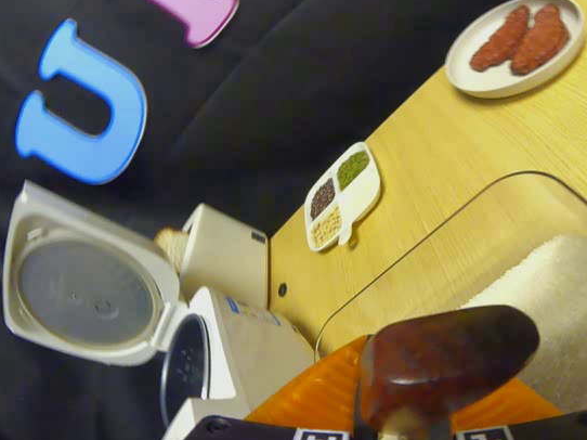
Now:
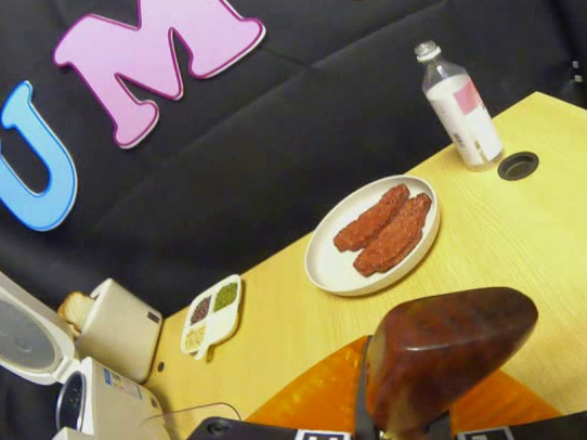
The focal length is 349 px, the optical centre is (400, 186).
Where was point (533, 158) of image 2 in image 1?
out of view
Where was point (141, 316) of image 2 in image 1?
[245, 239]
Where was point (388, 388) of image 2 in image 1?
on the gripper
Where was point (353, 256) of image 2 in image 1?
[501, 66]
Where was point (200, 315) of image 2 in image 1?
[324, 203]
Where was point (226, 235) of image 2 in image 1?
[329, 118]
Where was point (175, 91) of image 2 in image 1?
out of view
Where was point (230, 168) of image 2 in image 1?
[325, 42]
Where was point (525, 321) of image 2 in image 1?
on the gripper
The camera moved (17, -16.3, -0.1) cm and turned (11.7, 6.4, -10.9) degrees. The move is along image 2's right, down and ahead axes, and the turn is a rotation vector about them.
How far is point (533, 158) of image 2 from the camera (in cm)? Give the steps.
Match in image 1: out of view, so can't triangulate
Estimated depth: about 43.2 cm
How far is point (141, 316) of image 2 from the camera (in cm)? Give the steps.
Match in image 1: (245, 239)
Lens distortion: too large to triangulate
Estimated depth: about 52.8 cm
